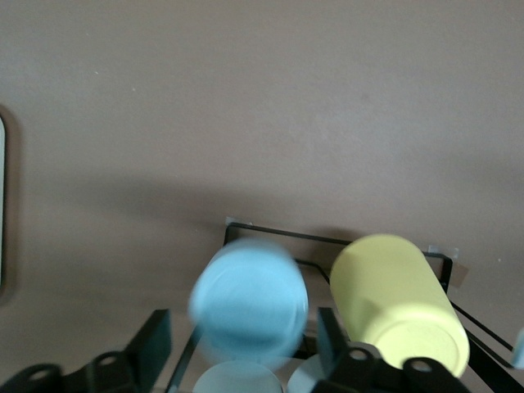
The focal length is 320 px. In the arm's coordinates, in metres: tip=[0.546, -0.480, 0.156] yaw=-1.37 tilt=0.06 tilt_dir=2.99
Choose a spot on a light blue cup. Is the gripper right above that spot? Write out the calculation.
Light blue cup: pixel (248, 302)
Going straight down, the gripper lands at: (248, 298)
Offset right in the image ≈ 0.000 m
Offset up in the image ≈ -0.002 m
Image right, in the arm's axes = (cos(yaw), sin(yaw)) = (cos(-1.37), sin(-1.37)) = (0.199, -0.980)
Image up, in the arm's axes = (-sin(yaw), cos(yaw)) = (0.980, 0.199)
Move = offset right * image right + offset up * image up = 0.000 * (0.199, -0.980) + (-0.002) * (0.980, 0.199) = (-0.002, 0.000) m
Goal = tip + move = (0.546, -0.480) + (-0.002, 0.000) = (0.544, -0.480) m
Distance to move = sqrt((-0.002)^2 + 0.000^2) = 0.002 m
Lined up (within 0.02 m)? 0.002 < 0.02, so yes
